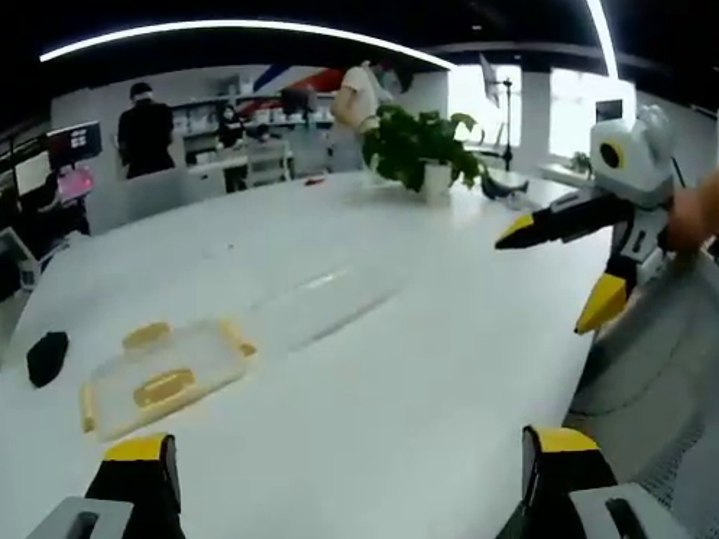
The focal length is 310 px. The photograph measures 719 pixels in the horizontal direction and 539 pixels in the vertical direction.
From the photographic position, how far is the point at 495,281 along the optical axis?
43.0cm

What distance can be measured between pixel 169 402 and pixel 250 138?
4512mm

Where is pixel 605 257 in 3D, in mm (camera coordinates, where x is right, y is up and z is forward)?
(561, 40, 535)

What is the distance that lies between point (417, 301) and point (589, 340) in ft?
0.764

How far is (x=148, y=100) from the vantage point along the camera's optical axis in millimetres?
1826

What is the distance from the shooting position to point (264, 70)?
161.91 inches

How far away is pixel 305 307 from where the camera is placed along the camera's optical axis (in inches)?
14.51

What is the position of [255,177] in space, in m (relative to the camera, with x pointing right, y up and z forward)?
(-1.048, 0.958, 2.915)

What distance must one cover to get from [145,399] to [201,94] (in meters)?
4.984

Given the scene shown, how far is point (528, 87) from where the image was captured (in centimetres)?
406.9

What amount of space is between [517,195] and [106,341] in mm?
1034

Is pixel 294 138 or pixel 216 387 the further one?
pixel 294 138

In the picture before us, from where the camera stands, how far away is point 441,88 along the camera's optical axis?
5067 mm

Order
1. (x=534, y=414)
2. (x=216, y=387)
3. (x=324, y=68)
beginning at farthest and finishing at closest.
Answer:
(x=324, y=68) > (x=216, y=387) > (x=534, y=414)

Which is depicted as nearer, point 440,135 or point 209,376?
point 209,376

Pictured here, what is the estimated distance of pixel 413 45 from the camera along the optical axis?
4.436 meters

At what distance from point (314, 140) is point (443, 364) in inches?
110.80

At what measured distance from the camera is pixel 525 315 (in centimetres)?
34.6

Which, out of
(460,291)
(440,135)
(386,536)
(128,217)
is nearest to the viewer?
(386,536)

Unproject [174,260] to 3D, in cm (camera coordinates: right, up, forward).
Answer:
(-35.5, 2.3, 51.5)

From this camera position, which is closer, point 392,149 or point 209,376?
point 209,376

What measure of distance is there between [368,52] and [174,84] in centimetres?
325.6

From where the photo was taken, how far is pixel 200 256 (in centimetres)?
52.4
